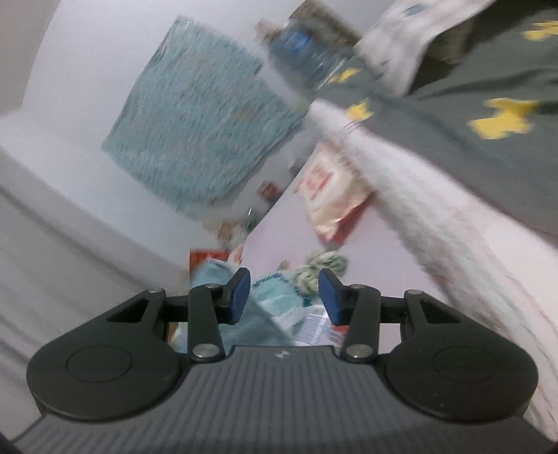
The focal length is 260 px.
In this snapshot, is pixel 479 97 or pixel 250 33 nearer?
pixel 479 97

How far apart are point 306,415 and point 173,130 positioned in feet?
6.303

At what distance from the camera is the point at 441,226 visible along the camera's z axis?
0.681 feet

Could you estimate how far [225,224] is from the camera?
199.9 centimetres

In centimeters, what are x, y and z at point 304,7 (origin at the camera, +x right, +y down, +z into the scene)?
(14.0, -148.6, 134.9)

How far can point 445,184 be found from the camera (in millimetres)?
214

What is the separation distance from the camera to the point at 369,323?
7.1cm

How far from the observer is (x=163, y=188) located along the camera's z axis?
179.7 centimetres

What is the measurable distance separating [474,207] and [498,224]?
2.9 centimetres

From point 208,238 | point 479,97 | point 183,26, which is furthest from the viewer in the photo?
point 208,238

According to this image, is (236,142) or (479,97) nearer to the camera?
(479,97)

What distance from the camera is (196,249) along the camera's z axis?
201.9 centimetres

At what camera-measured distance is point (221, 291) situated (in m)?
0.100

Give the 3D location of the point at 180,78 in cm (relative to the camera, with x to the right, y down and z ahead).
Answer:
(-71.4, -100.7, 151.3)

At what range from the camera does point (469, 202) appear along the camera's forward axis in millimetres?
185

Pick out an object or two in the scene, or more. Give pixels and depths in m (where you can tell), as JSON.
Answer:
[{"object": "teal textile", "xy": [195, 122], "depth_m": 1.658}, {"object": "bag", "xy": [279, 304], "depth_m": 0.359}, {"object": "sheet", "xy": [279, 238], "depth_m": 0.669}, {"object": "packet", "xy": [331, 192]}]

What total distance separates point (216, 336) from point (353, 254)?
13.50 inches

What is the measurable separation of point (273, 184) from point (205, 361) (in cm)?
190.1
